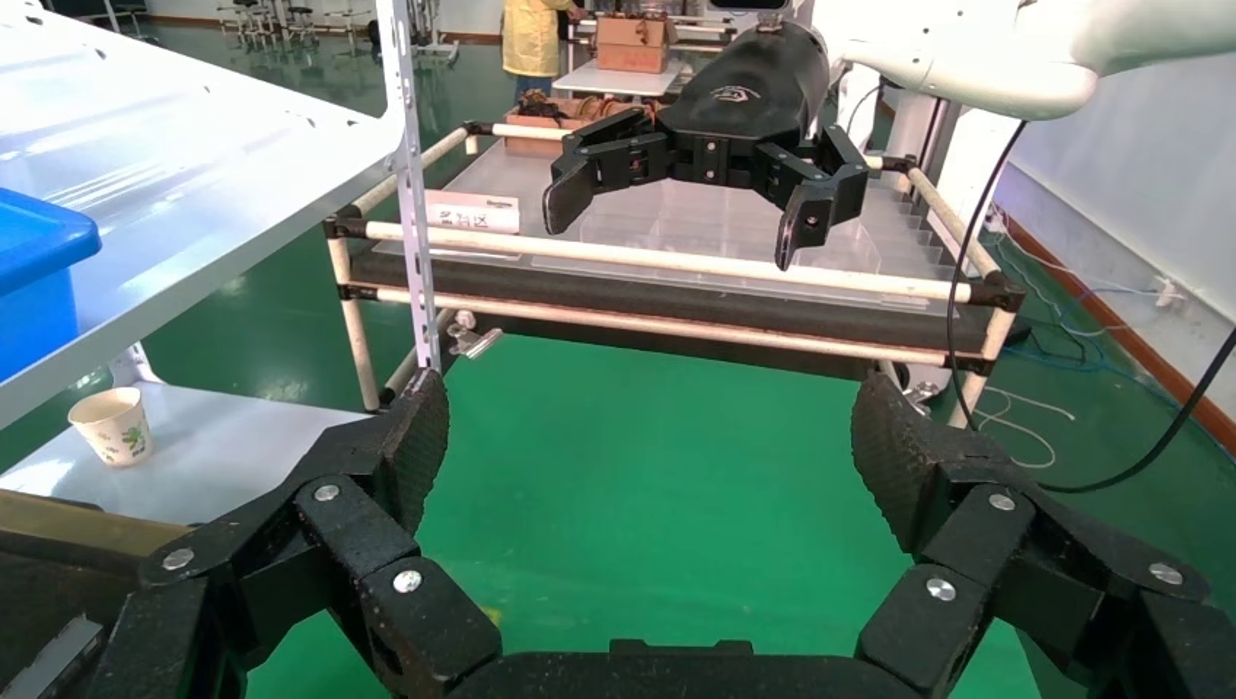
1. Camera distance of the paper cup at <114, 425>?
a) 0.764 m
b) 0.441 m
a)
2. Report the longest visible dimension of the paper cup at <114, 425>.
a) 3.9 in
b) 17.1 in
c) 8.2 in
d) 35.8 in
a)
